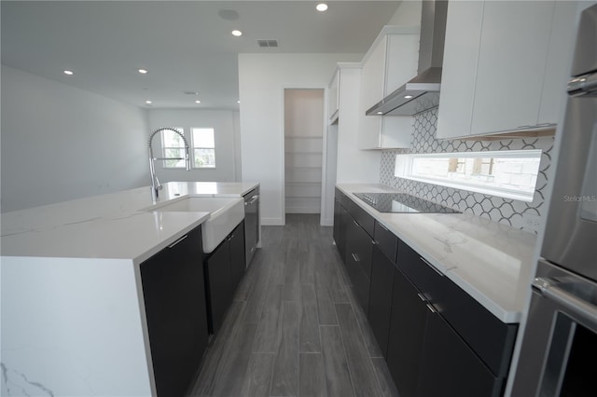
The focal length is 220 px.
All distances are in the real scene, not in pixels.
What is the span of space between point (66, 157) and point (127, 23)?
4.70 m

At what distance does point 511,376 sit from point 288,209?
4.97m

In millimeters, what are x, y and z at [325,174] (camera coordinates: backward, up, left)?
(-4211, 448, -501)

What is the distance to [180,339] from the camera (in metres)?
1.10

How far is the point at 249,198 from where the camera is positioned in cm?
259

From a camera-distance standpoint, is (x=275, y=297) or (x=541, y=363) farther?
(x=275, y=297)

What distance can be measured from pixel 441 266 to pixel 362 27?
11.6 feet

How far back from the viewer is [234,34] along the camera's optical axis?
3324 mm

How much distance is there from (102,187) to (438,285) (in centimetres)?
910

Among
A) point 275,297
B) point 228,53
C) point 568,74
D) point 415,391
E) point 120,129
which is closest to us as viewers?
point 568,74

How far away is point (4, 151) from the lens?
14.6 feet

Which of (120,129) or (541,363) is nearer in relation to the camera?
(541,363)

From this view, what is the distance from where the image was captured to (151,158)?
191cm

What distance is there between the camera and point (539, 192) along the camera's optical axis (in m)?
1.10

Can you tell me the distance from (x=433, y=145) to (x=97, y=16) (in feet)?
14.2

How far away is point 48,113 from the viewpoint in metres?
5.28

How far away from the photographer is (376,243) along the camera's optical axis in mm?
1517

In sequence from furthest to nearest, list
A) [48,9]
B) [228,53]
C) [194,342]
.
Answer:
[228,53] → [48,9] → [194,342]

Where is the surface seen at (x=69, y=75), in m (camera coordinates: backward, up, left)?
(-5.09, 2.80, 5.22)

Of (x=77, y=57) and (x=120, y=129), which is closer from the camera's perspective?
(x=77, y=57)

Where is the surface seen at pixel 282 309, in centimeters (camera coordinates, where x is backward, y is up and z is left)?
(-197, -98, 14)

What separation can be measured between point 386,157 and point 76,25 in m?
4.68

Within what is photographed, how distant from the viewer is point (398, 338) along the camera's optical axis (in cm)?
115
